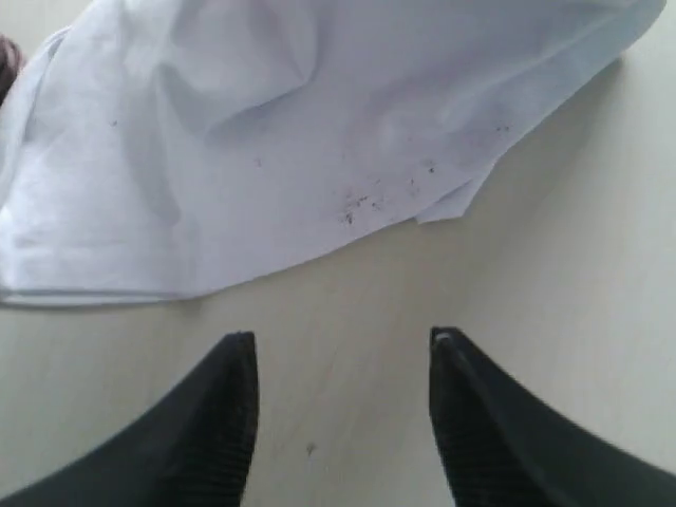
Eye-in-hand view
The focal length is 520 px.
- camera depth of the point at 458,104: 0.288 m
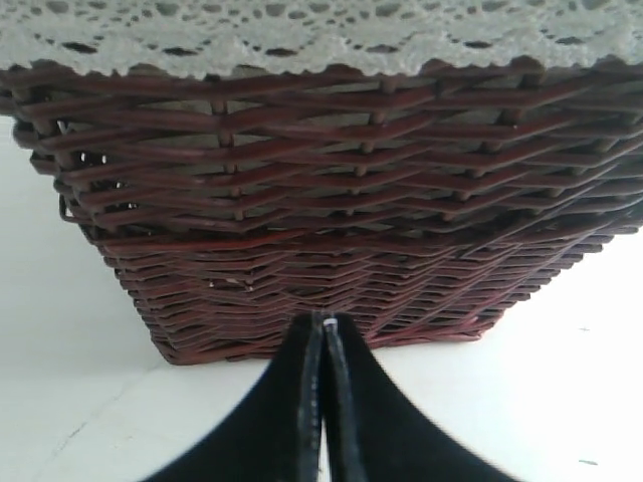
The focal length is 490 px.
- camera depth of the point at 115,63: 0.120 m
